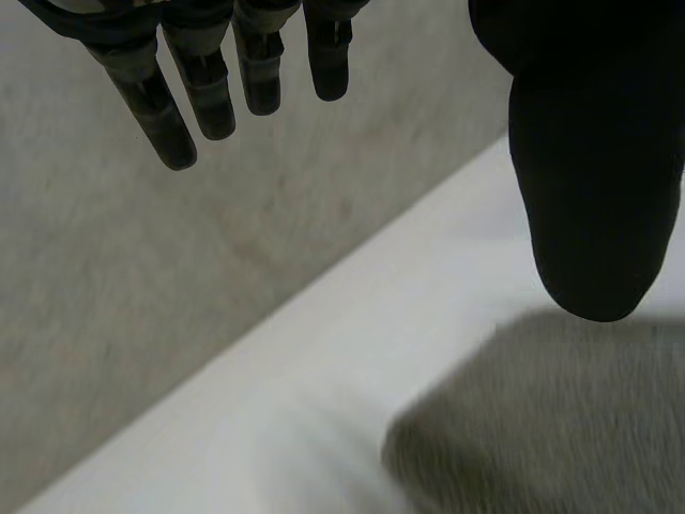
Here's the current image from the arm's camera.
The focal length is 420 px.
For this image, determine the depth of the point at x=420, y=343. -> About 401 mm from the camera.
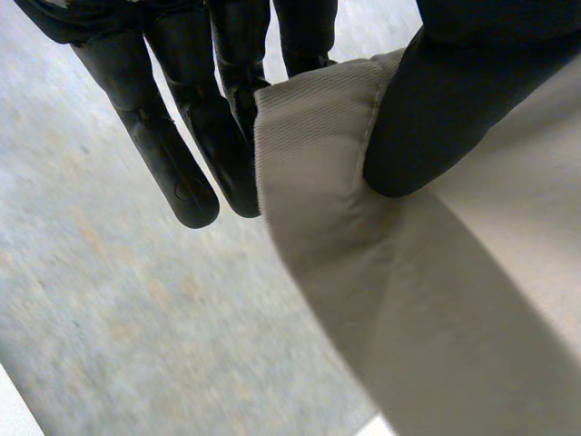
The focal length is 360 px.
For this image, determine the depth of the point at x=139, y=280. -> About 656 mm from the camera.
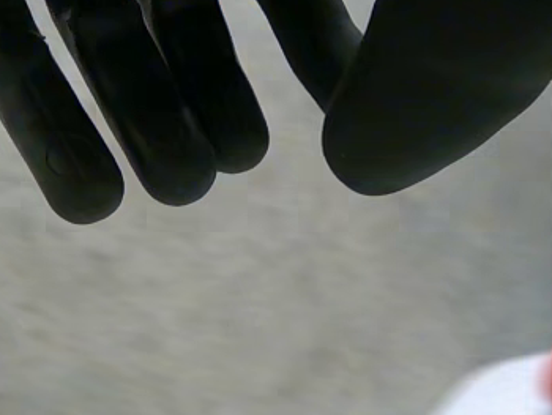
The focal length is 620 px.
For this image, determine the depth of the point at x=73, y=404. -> About 600 mm from the camera.
